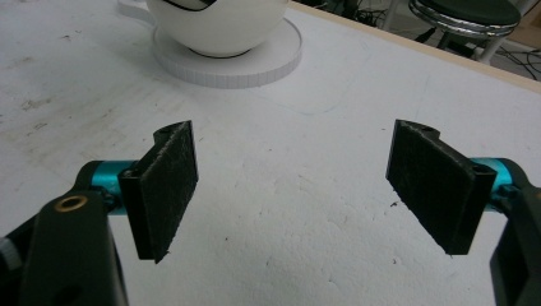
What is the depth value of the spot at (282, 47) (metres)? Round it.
0.31 m
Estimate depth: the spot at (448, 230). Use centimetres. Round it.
8 cm
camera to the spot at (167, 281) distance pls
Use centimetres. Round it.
15 cm
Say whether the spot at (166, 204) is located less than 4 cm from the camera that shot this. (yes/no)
no
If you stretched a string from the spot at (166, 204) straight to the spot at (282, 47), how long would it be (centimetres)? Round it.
26 cm
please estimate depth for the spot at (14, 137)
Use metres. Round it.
0.21 m
